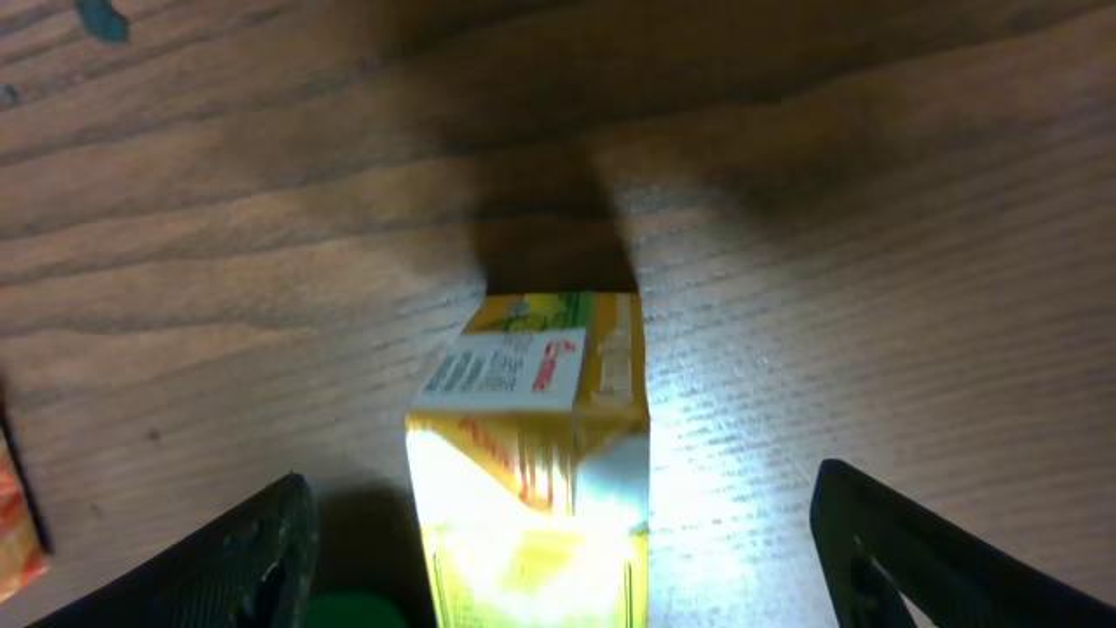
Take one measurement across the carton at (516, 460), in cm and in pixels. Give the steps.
Physical size ≈ 3.7 cm
Edge pixels: (410, 460), (647, 460)
Size in pixels = 647 - 410 = 237 px
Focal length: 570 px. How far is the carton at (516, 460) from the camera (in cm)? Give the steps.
Depth = focal length · physical size / size in pixels = 570 · 3.7 / 237 = 8.9 cm
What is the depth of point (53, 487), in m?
0.171
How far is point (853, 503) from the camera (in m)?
0.083
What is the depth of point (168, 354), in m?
0.152
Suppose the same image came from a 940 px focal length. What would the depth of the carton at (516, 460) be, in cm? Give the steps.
Depth = focal length · physical size / size in pixels = 940 · 3.7 / 237 = 14.7 cm
